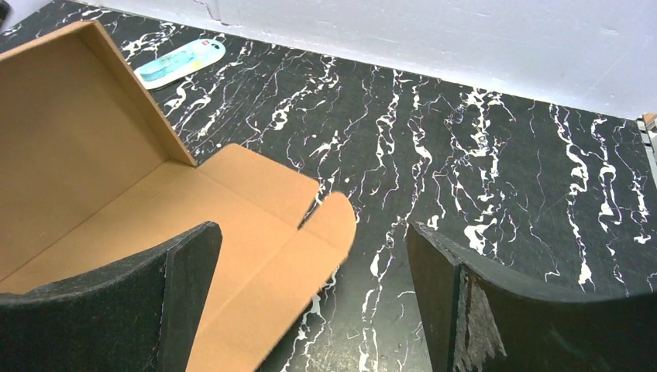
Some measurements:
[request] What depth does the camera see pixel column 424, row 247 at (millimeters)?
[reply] 124 millimeters
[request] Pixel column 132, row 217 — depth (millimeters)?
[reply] 391 millimeters
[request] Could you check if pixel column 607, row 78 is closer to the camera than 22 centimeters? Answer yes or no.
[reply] no
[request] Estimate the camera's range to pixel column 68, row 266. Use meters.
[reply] 0.356 meters
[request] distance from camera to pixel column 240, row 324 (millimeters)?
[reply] 287 millimeters
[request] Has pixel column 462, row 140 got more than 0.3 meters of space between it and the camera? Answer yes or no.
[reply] yes
